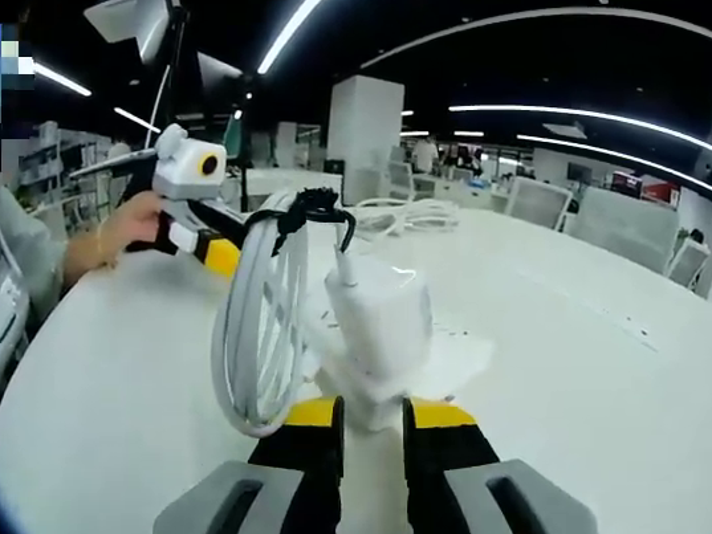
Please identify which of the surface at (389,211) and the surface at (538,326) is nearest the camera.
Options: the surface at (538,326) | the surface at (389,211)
the surface at (538,326)
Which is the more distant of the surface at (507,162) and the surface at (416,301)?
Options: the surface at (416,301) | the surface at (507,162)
the surface at (507,162)
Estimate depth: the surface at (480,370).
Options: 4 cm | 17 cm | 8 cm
17 cm
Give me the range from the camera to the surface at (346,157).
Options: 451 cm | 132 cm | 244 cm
451 cm
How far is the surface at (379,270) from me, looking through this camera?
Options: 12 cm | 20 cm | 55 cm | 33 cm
12 cm
